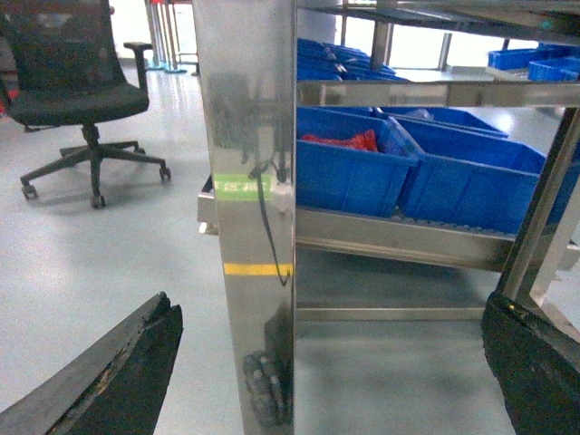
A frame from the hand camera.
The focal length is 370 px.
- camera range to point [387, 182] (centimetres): 87.6
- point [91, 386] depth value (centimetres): 6.5
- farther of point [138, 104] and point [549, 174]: point [138, 104]
